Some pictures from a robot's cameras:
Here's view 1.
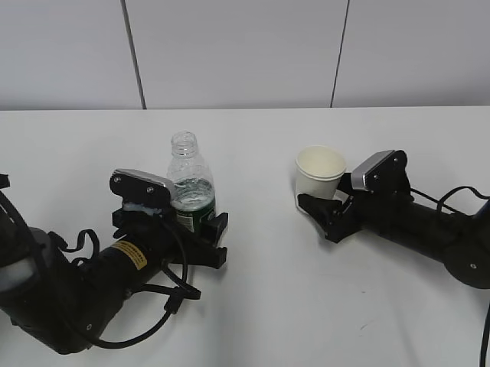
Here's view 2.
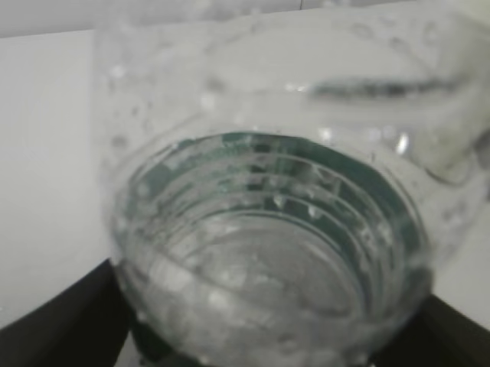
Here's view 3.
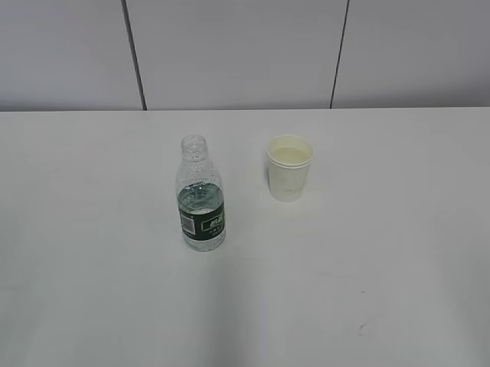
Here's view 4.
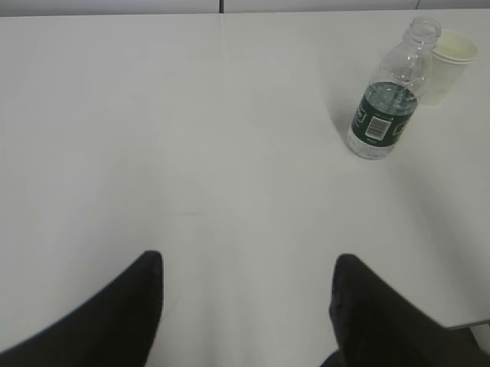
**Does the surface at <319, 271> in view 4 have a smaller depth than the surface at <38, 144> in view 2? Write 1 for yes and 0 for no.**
0

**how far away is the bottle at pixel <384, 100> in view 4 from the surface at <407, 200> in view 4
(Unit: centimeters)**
11.8 centimeters

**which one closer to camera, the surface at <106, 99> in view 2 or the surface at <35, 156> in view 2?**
the surface at <35, 156> in view 2

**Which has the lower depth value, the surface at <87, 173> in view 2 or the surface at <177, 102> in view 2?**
the surface at <87, 173> in view 2

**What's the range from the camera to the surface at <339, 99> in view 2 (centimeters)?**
28.6 centimeters

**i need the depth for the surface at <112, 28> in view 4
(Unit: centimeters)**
62.6 centimeters

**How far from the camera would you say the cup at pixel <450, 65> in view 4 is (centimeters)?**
49.1 centimeters

